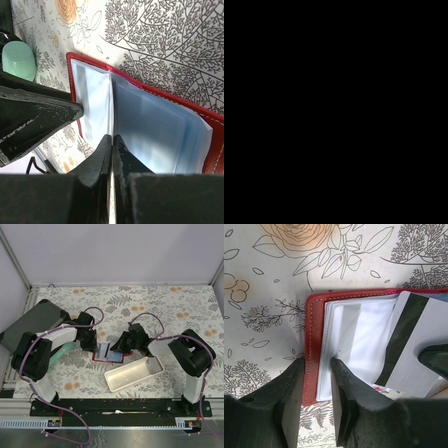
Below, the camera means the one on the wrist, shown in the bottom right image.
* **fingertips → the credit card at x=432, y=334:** 3.4 inches
